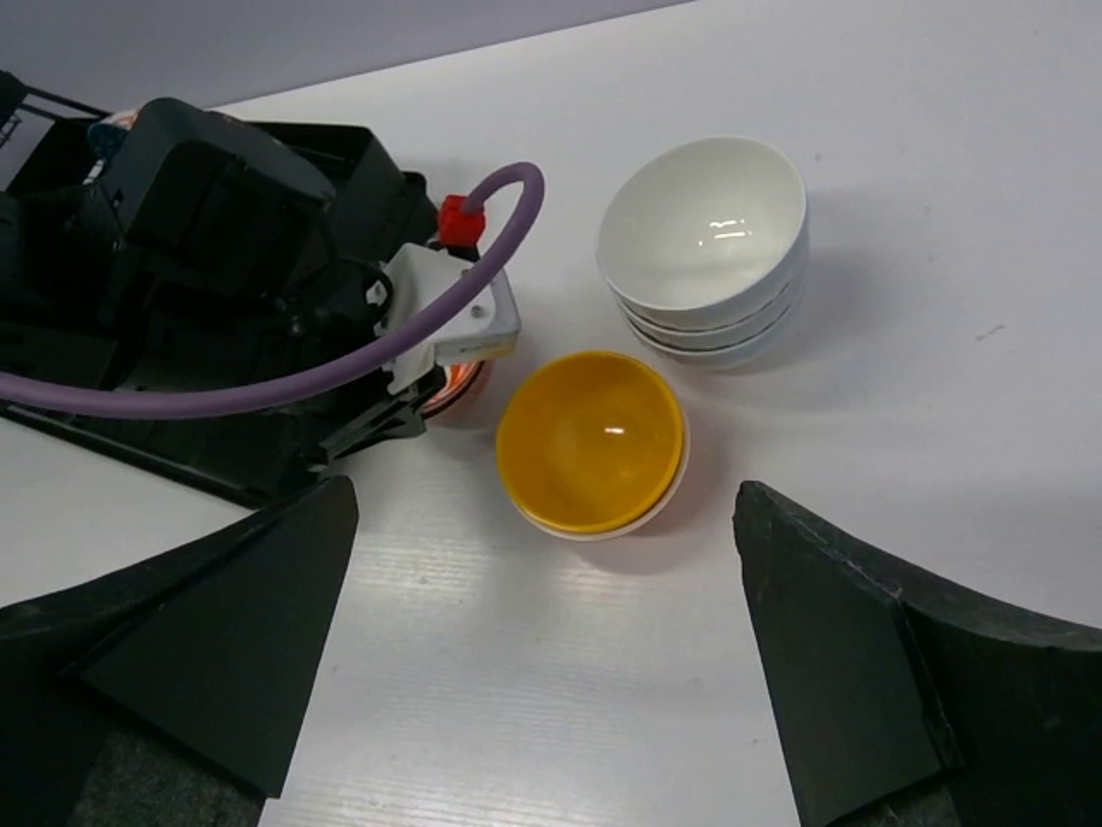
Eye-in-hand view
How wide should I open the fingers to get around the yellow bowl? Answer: 11.3 cm.
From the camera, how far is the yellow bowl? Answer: 43.1 cm.
